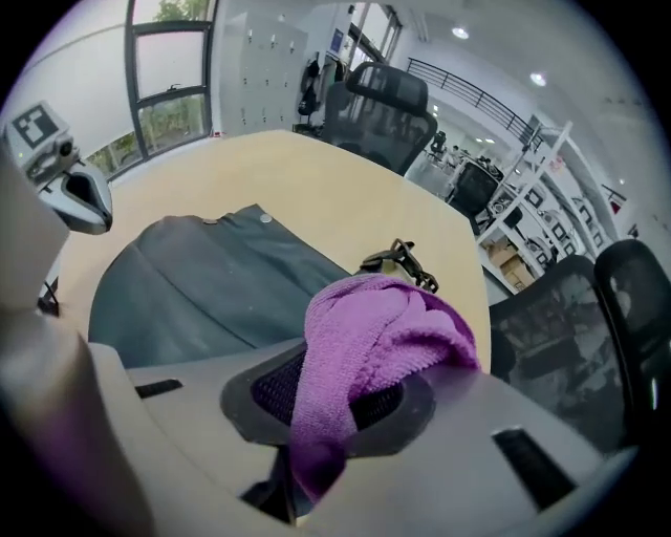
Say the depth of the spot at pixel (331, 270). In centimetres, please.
It's 20.7 centimetres away.
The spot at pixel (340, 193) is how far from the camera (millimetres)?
I'd say 361 millimetres.
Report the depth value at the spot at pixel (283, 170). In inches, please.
Around 14.8 inches.
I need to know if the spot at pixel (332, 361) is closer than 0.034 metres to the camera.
Nope.
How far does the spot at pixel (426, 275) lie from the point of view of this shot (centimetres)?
Close to 21.9 centimetres.
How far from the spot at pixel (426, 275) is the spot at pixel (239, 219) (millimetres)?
Close to 291 millimetres.
